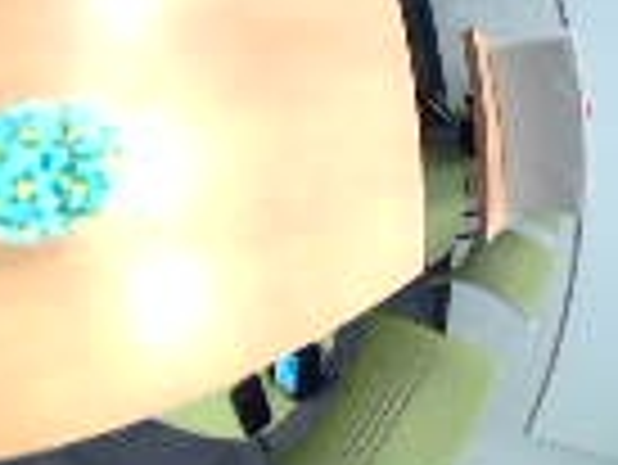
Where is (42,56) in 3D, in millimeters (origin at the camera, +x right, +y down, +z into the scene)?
(-157, -114, 150)

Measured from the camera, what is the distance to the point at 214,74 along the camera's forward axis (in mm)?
245

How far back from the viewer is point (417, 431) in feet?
2.42

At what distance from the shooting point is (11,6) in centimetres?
12.7

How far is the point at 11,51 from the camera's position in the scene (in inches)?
5.29

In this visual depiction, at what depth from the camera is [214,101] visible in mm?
250

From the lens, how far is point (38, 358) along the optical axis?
16.8 centimetres

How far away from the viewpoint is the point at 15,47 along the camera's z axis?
13.6 cm

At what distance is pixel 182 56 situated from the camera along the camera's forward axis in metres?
0.22

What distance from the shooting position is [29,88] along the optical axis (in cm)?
14.8
